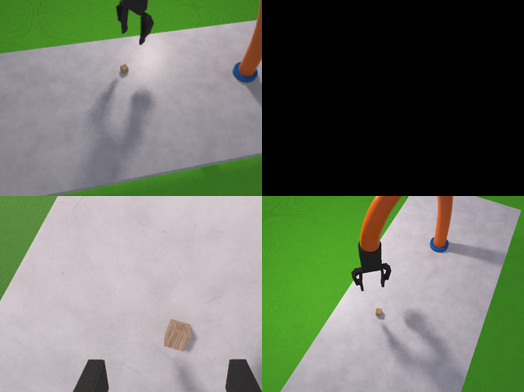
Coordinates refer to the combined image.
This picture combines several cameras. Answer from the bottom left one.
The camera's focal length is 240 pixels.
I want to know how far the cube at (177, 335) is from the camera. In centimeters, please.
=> 25.0
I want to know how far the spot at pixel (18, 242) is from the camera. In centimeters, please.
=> 113.2
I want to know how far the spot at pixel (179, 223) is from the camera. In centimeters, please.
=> 22.1
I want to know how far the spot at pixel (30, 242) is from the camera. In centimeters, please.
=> 112.1
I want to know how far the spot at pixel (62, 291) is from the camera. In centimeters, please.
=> 27.7
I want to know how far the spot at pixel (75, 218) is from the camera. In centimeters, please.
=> 23.8
